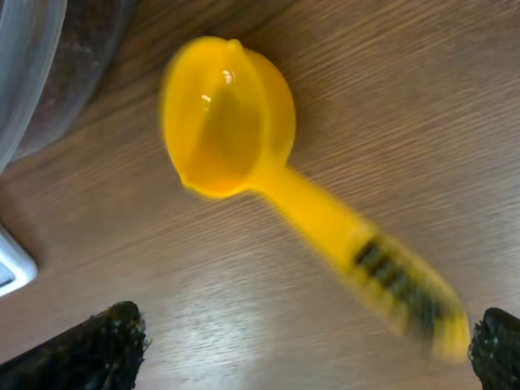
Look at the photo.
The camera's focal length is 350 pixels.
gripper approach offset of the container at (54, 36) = 0.05 metres
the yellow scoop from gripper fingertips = 0.11 metres
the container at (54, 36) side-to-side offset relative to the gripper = left by 0.08 metres
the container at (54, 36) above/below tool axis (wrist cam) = up by 0.07 metres
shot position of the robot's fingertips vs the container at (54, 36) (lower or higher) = lower
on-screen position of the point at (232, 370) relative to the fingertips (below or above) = below
